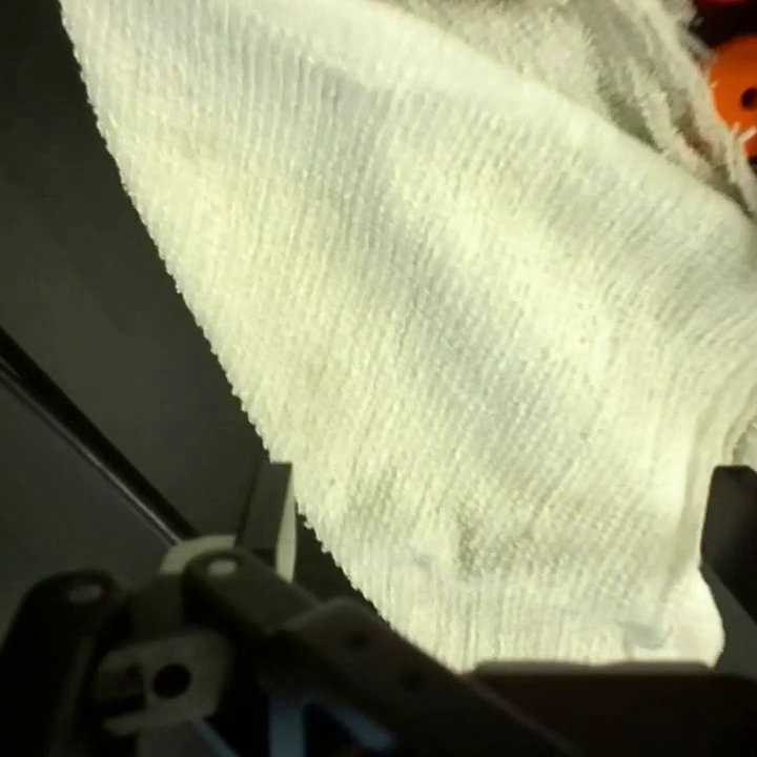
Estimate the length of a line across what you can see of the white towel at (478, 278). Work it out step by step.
Physical size ≈ 17.8 cm
Endpoints: (246, 410), (730, 135)
Size in pixels = sqrt((730 - 246)^2 + (410 - 135)^2) = 557 px
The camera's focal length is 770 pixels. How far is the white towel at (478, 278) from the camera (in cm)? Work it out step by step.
Distance = focal length * physical size / size in pixels = 770 * 17.8 / 557 = 24.6 cm
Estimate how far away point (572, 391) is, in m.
0.254
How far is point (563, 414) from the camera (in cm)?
25.7
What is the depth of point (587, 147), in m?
0.226
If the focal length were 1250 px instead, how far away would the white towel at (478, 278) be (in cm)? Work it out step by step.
Distance = focal length * physical size / size in pixels = 1250 * 17.8 / 557 = 39.9 cm
